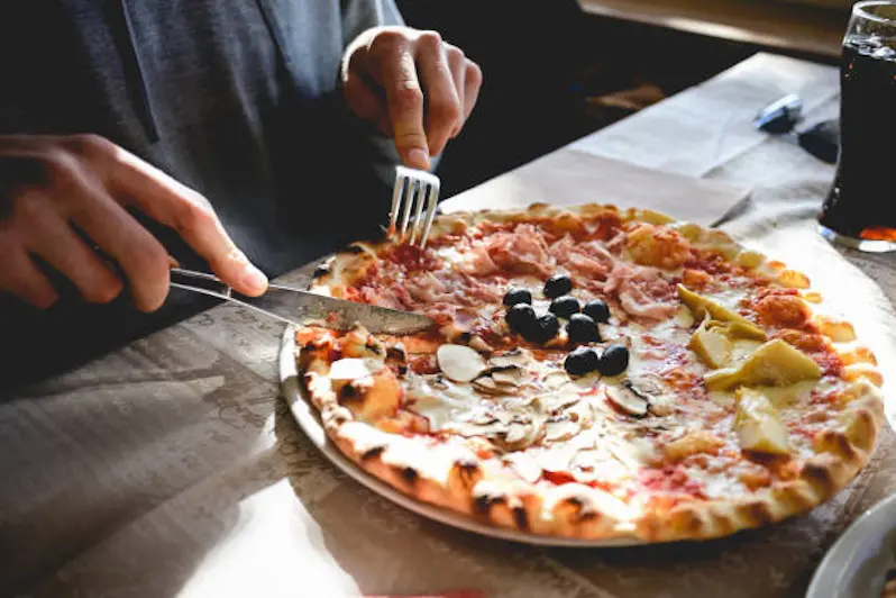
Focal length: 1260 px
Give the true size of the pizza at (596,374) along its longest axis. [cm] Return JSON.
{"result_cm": 30.8}

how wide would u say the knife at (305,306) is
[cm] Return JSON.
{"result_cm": 1.7}

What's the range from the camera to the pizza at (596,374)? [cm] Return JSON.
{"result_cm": 67.8}

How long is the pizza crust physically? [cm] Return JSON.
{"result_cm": 26.1}

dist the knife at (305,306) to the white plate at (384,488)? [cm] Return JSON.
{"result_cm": 12.9}

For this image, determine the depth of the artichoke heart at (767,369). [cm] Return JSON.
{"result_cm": 66.3}

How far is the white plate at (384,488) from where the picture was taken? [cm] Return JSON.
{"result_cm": 58.5}

